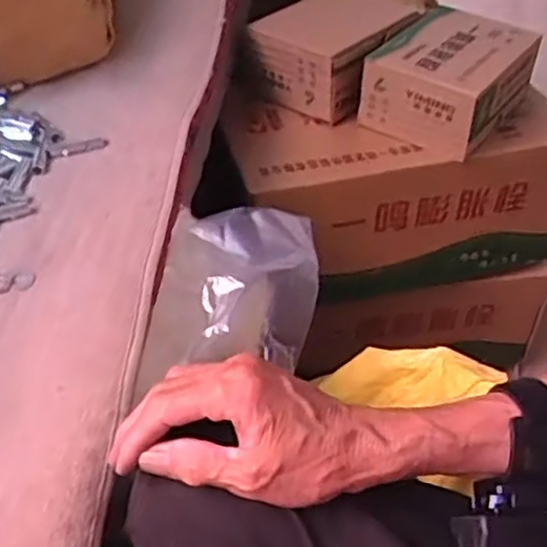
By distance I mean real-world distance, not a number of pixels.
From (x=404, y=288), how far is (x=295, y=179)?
208 mm

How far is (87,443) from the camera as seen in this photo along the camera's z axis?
407 mm

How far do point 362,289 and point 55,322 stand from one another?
1.380 ft

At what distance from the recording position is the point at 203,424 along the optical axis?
0.358 metres

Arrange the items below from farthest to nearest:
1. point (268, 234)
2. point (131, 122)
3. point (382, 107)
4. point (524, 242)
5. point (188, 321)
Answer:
point (524, 242) → point (382, 107) → point (131, 122) → point (268, 234) → point (188, 321)

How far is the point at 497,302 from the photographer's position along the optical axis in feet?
2.912

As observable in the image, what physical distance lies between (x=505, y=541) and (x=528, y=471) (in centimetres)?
4.5

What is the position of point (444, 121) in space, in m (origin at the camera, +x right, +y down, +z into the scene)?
(0.170, -0.151, 0.717)

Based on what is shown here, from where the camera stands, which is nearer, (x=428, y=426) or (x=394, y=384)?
(x=428, y=426)

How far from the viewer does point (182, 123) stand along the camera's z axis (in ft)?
2.051

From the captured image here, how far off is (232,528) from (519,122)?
588 mm

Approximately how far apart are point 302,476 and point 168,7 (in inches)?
22.69

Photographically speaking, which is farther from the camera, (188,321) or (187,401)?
(188,321)

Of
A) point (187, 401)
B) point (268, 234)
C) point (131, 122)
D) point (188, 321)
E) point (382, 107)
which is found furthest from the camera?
point (382, 107)

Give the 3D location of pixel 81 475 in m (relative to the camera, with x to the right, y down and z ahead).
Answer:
(-0.104, 0.109, 0.395)

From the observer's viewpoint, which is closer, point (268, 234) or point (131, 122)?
point (268, 234)

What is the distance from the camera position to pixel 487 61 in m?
0.733

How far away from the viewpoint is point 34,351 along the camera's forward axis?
45.1 centimetres

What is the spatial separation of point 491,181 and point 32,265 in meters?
0.484

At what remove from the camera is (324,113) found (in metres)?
0.785

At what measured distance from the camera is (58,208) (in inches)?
21.66

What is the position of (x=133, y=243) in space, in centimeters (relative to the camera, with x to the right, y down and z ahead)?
(-10.0, -2.2, 52.5)

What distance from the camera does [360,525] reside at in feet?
1.196
